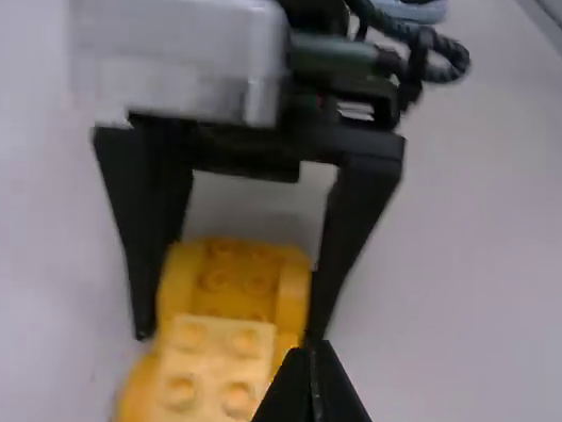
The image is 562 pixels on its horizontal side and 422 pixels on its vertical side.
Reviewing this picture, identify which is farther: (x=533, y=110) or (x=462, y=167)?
(x=533, y=110)

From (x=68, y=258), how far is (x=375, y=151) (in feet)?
0.48

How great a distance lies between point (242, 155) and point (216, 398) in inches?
3.96

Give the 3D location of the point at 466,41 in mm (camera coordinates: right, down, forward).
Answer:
(183, -167, 398)

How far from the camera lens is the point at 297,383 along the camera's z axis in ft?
0.24

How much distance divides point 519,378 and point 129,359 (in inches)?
6.45

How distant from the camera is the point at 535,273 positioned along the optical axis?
0.21 m

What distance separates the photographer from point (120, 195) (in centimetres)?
15.0

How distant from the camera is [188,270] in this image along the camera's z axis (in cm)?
15.5

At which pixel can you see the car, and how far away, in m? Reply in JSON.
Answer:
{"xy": [237, 275], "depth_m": 0.160}

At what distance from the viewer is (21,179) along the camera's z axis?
0.23m

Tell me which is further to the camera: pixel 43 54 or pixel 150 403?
pixel 43 54

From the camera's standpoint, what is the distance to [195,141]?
186 mm

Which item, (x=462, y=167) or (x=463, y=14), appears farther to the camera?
(x=463, y=14)

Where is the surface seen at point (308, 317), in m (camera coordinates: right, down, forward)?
(0.010, 0.040, 0.156)

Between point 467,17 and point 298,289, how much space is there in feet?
1.38

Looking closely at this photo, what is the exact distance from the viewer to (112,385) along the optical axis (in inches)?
6.30

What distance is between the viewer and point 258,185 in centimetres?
23.9
